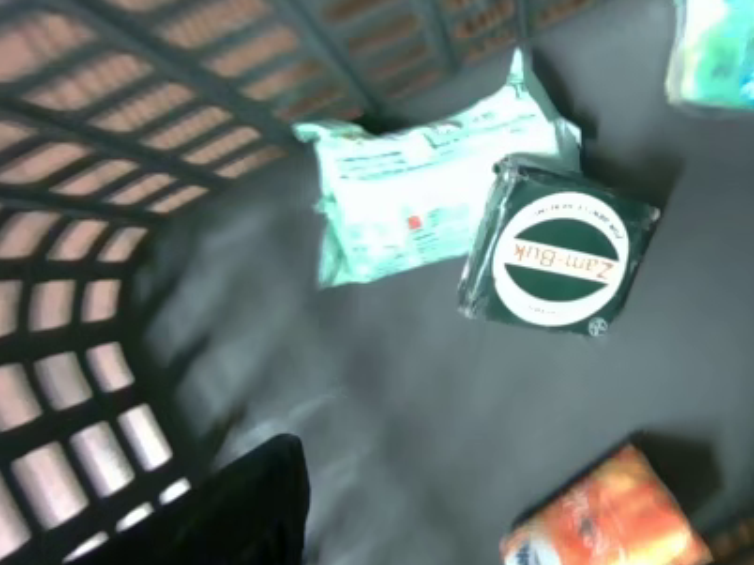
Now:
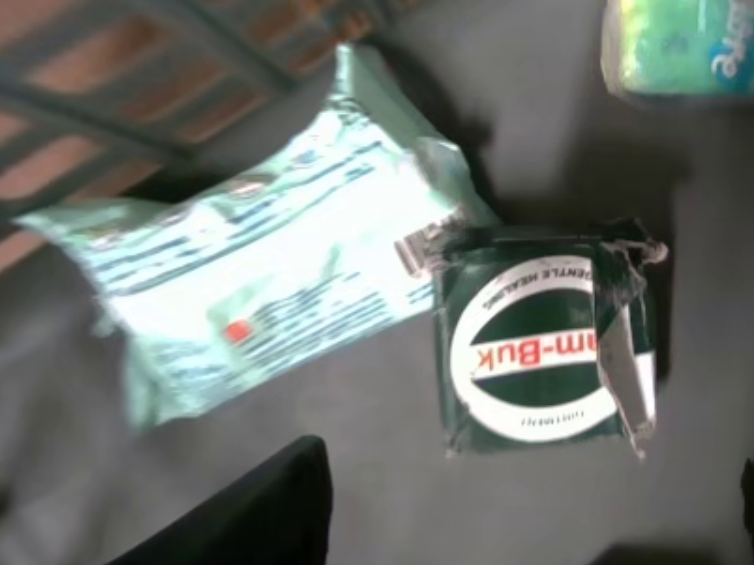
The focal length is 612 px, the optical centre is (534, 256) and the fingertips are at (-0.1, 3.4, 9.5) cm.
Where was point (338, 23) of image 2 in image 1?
[501, 33]
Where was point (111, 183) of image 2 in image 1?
[345, 114]
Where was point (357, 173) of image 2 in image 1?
[517, 132]
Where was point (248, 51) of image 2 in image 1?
[447, 43]
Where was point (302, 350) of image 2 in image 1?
[449, 248]
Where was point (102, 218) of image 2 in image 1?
[350, 130]
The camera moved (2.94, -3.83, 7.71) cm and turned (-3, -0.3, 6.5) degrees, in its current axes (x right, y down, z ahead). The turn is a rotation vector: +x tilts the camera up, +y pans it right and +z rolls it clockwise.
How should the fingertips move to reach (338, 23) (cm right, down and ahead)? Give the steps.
In image 1: (501, 33)
Lens distortion: small
With the camera's turn undone = (501, 33) rotated by (3, 0.3, -6.5) degrees = (476, 1)
Shift in x = 476 - 338 = 138 px
Pixels from centre = 476 - 534 = -58 px
Depth = (focal length · move right - pixels from centre · move ahead) / shift = (612 · 2.94 - (-58) · 7.71) / 138 = (1799.28 - (-447.18)) / 138 = 2246.46 / 138 = 16.3 cm
Right of the camera = (x - centre x) · depth / focal length = (338 - 534) · 16.3 / 612 = -5.2 cm
Down from the camera = (y - centre y) · depth / focal length = (23 - 256) · 16.3 / 612 = -6.2 cm
Offset = (right, down, depth) - fingertips = (-5.2, -6.2, 16.3) - (-0.1, 3.4, 9.5) = (-5.1, -9.6, 6.8) cm
Would the fingertips close on that exact spot? no
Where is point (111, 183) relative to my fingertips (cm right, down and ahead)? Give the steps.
In image 1: (345, 114)
Lens distortion: small
With the camera's turn undone = (345, 114) rotated by (3, 0.3, -6.5) degrees = (329, 103)
Shift in x = 329 - 111 = 218 px
Pixels from centre = 329 - 534 = -205 px
Depth = (focal length · move right - pixels from centre · move ahead) / shift = (612 · 2.94 - (-205) · 7.71) / 218 = (1799.28 - (-1580.55)) / 218 = 3379.83 / 218 = 15.5 cm
Right of the camera ≈ -10.9 cm
Down from the camera ≈ -1.9 cm
Offset = (right, down, depth) - fingertips = (-10.9, -1.9, 15.5) - (-0.1, 3.4, 9.5) = (-10.8, -5.3, 6.0) cm
Would the fingertips close on that exact spot? no
